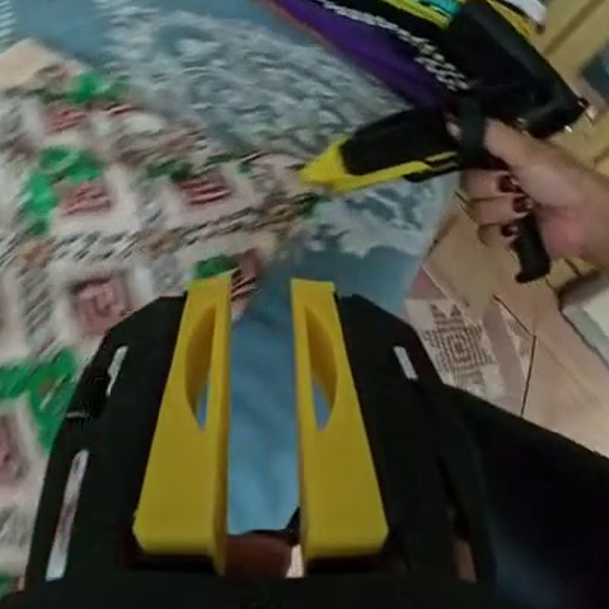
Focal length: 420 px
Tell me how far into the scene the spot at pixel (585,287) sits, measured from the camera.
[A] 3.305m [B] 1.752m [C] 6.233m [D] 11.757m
B
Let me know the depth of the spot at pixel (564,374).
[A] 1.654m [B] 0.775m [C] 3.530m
A
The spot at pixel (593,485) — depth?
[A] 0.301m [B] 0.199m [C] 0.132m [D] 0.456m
A
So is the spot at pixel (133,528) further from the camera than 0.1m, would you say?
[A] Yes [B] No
B
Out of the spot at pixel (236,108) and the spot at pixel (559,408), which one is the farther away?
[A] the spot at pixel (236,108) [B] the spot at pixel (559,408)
B
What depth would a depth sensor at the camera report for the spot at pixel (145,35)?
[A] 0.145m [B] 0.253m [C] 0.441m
C
